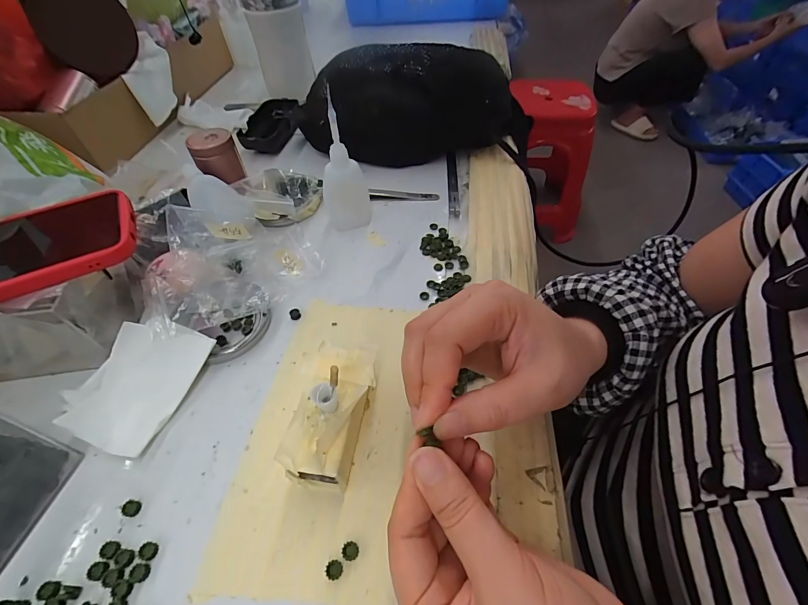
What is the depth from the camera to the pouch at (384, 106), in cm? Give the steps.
Edges: (238, 133), (530, 131)
Real size across the line of sight ≈ 34.8 cm
Apparent size = √((530 - 238)² + (133 - 131)²) = 292 px
Focal length ≈ 370 px
Depth = focal length × real size / apparent size = 370 × 34.8 / 292 = 44.1 cm
